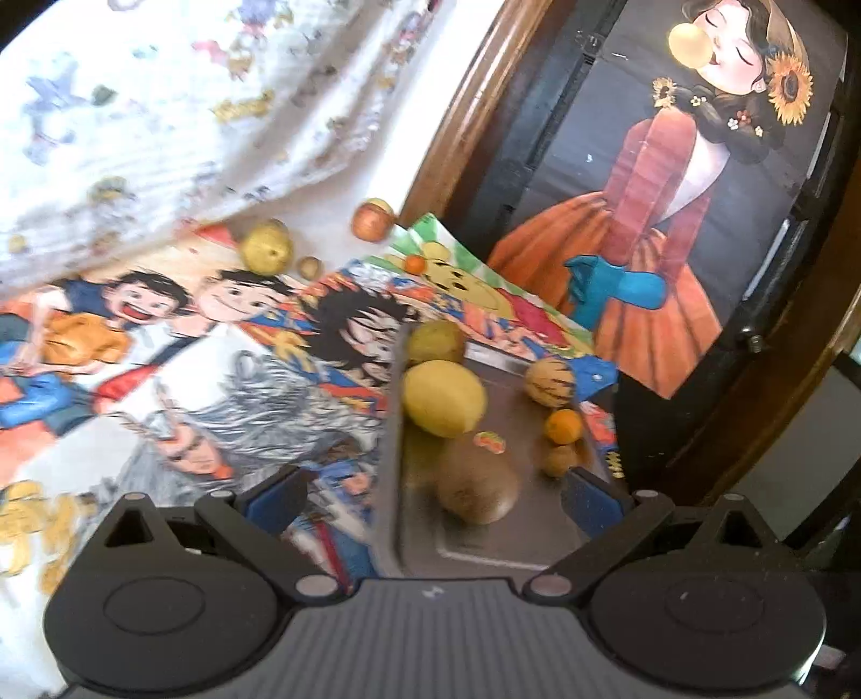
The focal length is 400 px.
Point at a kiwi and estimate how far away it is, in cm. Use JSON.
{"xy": [477, 482], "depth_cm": 22.2}
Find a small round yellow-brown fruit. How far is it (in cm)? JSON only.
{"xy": [267, 246], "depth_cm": 35.1}
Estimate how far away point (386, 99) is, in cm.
47.5
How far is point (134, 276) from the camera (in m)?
0.27
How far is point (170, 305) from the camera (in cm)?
27.8
